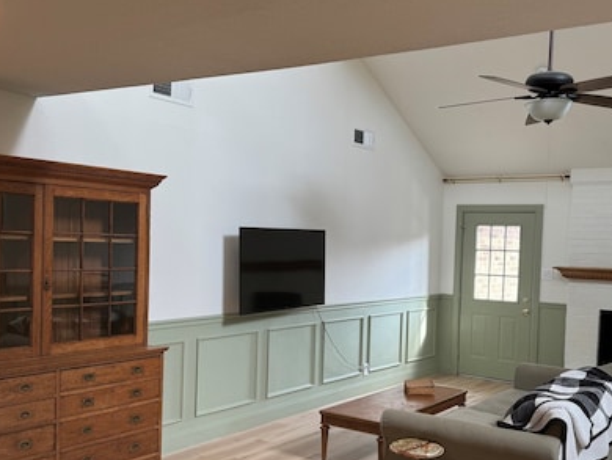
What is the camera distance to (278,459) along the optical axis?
5.02m

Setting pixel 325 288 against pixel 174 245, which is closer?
pixel 174 245

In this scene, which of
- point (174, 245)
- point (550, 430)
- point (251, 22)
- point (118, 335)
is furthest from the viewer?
point (174, 245)

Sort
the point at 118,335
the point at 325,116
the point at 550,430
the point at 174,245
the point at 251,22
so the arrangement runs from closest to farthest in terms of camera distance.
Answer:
the point at 251,22
the point at 550,430
the point at 118,335
the point at 174,245
the point at 325,116

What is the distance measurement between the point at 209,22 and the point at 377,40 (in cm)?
67

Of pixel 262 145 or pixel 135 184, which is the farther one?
pixel 262 145

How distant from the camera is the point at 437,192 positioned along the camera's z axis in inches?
328

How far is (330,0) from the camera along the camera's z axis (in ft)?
7.77

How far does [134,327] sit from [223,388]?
4.56 ft

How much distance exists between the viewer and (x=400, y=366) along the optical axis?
7.63 m

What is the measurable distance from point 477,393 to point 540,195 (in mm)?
2345

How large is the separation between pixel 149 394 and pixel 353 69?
3916 millimetres

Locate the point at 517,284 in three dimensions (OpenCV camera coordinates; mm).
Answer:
(2466, 640, 7839)

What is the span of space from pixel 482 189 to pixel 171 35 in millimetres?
5899

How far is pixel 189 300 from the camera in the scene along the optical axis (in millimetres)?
5279

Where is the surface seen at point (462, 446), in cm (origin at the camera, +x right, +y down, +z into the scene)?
(85, 118, 363)

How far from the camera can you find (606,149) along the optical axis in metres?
6.85

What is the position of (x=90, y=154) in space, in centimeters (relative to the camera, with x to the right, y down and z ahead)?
(-141, -49, 469)

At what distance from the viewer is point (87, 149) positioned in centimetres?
468

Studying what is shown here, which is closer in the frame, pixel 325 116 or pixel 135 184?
pixel 135 184

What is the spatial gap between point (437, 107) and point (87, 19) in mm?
5010

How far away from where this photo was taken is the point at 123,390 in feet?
13.9

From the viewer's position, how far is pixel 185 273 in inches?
207
